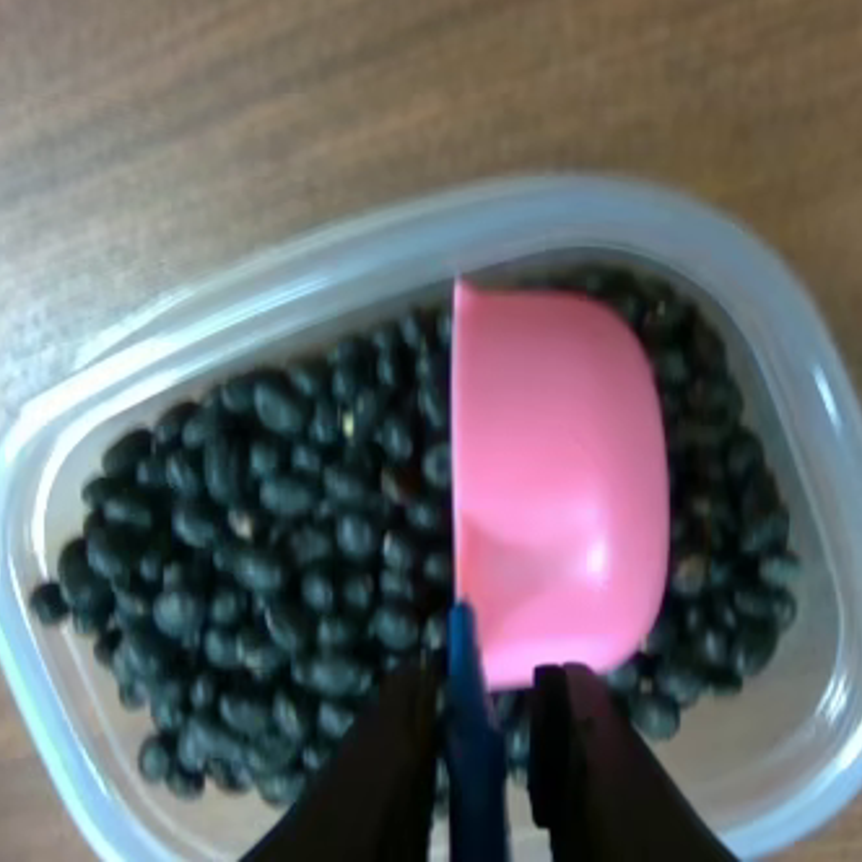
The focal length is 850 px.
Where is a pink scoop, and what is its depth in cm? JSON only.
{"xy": [559, 429], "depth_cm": 12.9}
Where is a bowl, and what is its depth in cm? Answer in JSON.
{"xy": [772, 756], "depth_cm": 14.4}
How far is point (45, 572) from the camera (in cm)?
16.6
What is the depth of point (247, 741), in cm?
16.4
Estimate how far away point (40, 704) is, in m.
0.162
